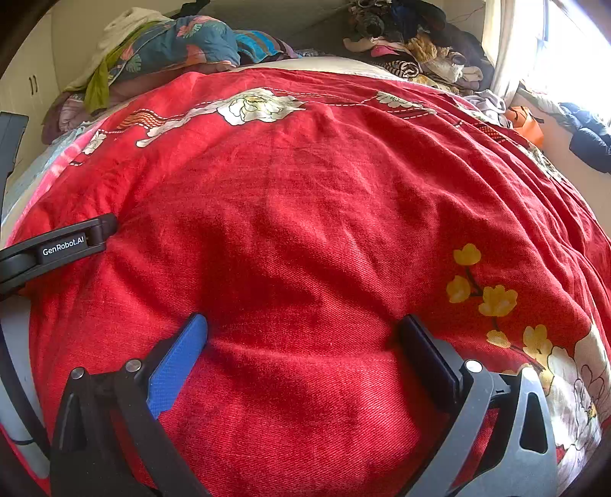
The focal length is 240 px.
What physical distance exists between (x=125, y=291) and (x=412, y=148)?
8.89 inches

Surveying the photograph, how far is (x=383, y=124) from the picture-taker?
0.204m

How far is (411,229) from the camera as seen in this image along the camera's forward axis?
0.383 feet

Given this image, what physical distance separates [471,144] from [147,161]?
0.300m

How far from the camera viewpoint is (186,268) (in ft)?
0.348

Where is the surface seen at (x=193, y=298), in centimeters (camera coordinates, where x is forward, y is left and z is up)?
(10.1, 5.2, -2.3)

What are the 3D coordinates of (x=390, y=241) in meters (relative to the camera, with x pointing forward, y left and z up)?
(0.113, -0.043, 0.005)

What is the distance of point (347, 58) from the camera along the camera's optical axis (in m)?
1.193

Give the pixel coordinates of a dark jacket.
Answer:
[588,133]

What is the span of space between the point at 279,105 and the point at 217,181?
161 millimetres

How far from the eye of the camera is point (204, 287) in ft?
0.342

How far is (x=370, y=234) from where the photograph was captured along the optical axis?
0.114m

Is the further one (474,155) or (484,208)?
(474,155)

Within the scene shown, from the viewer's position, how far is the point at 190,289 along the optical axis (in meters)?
0.103

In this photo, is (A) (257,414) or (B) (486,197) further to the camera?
(B) (486,197)

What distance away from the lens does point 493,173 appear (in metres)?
0.145

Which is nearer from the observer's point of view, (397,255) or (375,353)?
(375,353)

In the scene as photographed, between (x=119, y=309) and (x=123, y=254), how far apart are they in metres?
0.032
